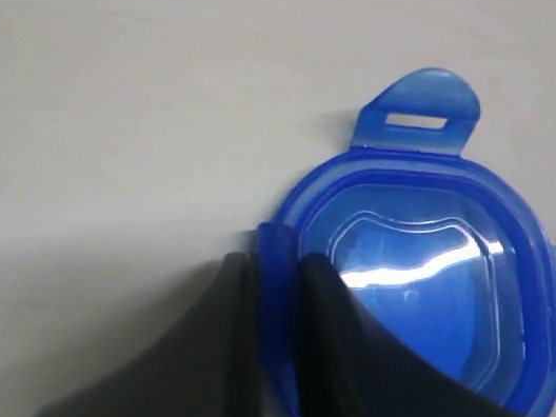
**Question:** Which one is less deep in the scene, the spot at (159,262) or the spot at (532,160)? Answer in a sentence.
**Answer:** The spot at (159,262) is closer.

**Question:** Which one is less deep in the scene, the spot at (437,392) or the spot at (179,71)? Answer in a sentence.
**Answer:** The spot at (437,392) is closer.

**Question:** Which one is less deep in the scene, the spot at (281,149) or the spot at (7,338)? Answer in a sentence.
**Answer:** The spot at (7,338) is closer.

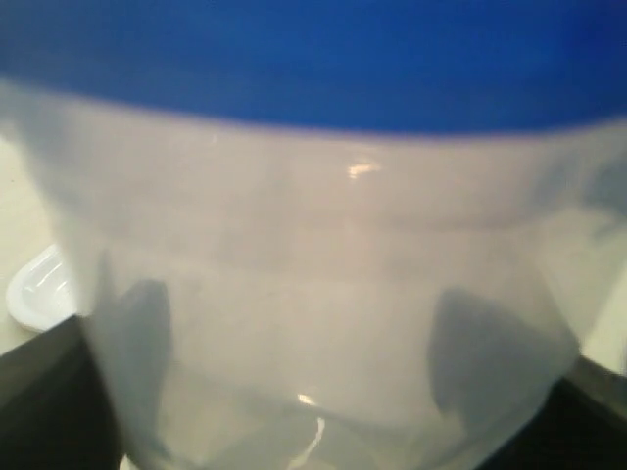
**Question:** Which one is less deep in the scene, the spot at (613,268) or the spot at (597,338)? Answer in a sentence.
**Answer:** The spot at (597,338) is closer.

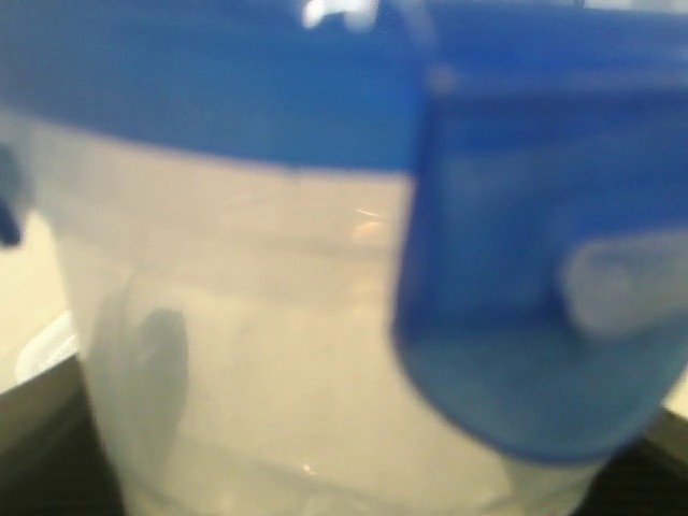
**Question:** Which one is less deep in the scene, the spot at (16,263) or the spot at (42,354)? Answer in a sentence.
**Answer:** The spot at (42,354) is closer.

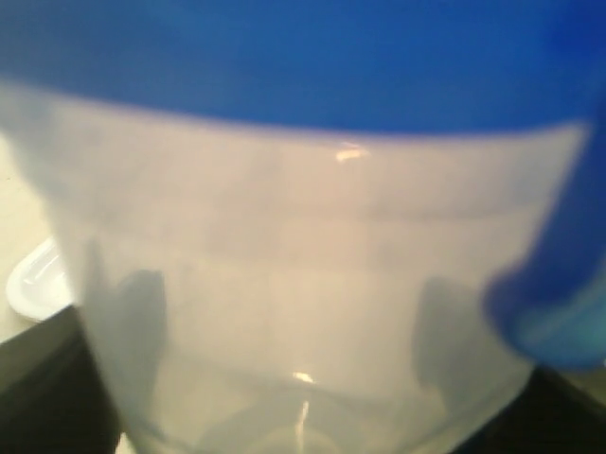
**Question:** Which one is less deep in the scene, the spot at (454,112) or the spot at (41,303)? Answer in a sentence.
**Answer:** The spot at (41,303) is closer.

